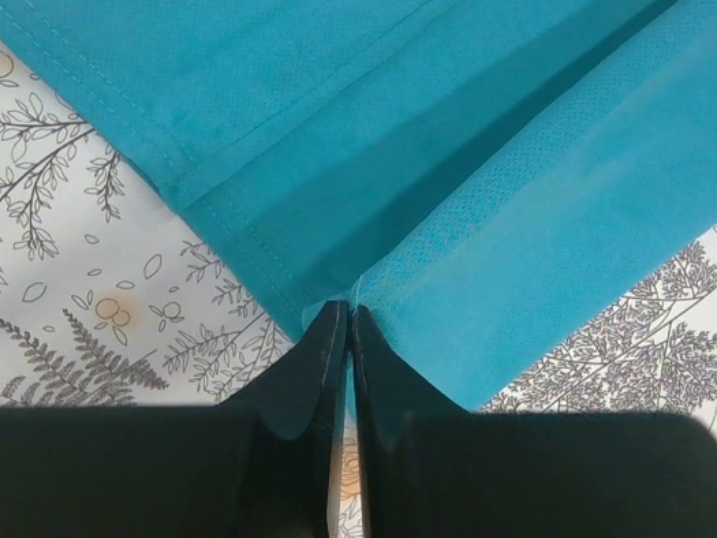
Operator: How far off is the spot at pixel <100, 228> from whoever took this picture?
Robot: ~19.8 cm
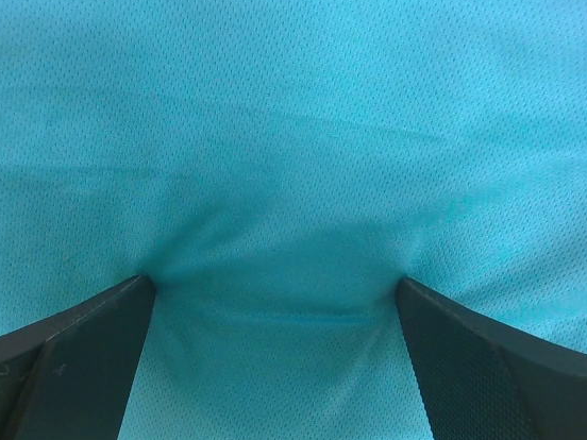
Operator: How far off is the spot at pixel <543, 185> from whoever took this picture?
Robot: ~13.4 cm
